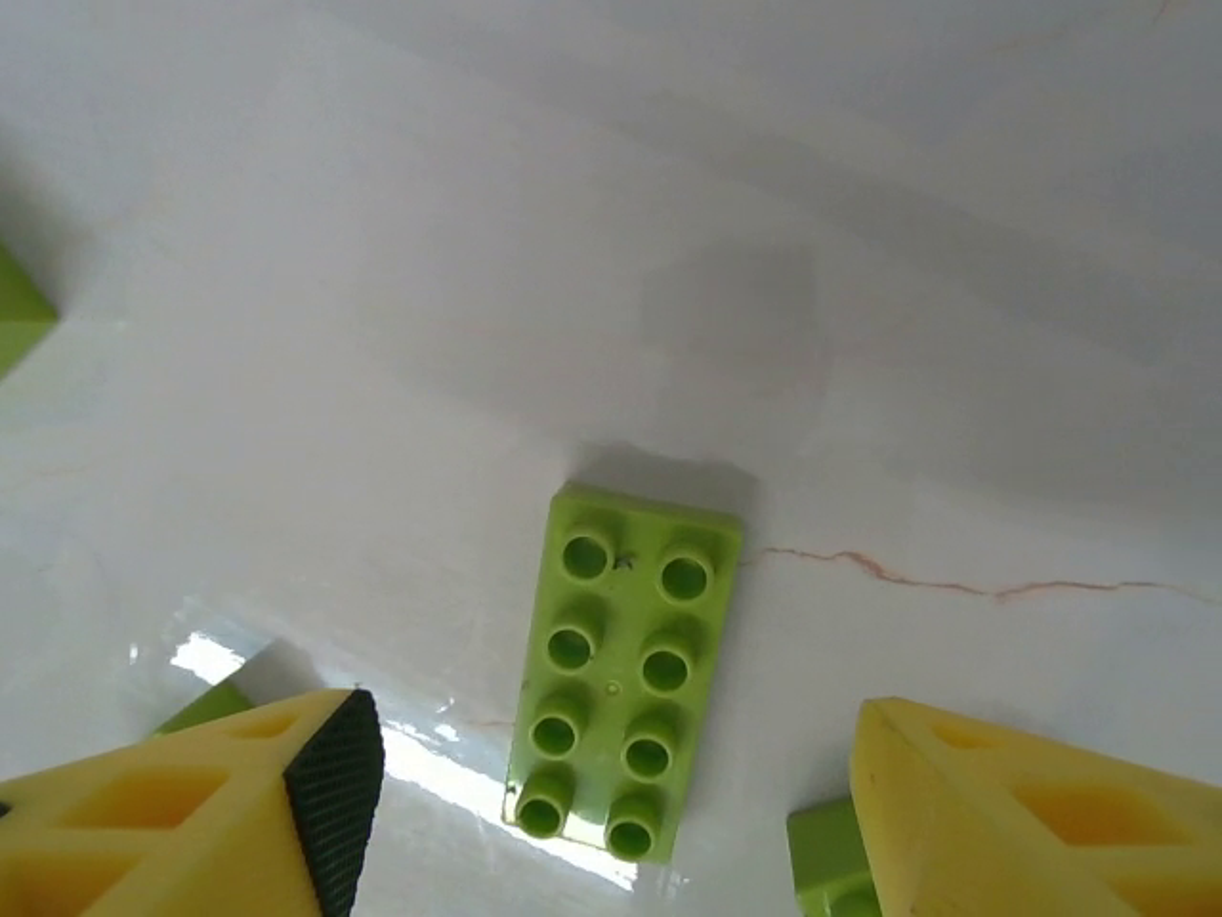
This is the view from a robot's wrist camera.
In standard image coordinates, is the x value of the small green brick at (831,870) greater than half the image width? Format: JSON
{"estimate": "yes"}
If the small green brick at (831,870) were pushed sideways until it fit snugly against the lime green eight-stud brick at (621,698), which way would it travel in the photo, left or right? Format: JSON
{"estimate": "left"}
